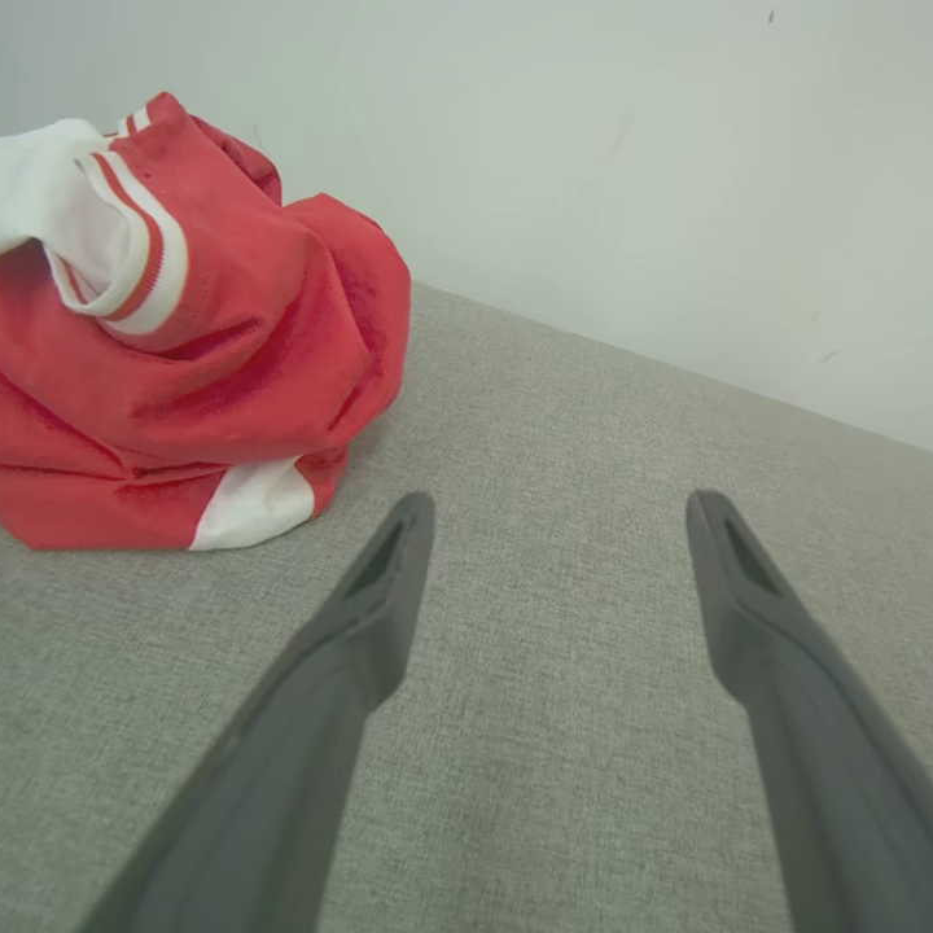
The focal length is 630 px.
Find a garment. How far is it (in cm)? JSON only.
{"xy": [117, 328], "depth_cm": 16.3}
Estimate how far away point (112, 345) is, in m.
0.173
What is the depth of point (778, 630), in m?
0.076
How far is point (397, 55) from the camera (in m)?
0.514
